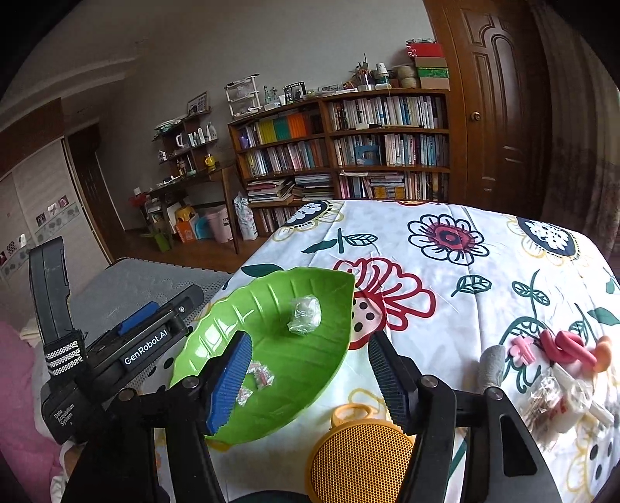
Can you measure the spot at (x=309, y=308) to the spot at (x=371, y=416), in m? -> ~0.135 metres
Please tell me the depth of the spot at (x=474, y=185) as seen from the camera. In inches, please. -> 52.0 inches.
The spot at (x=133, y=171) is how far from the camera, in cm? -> It's roughly 262.7 centimetres from the lens.
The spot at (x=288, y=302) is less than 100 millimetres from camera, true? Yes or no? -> no
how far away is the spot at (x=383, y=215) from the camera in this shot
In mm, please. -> I'd say 461 millimetres.
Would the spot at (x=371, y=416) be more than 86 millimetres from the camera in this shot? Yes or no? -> yes
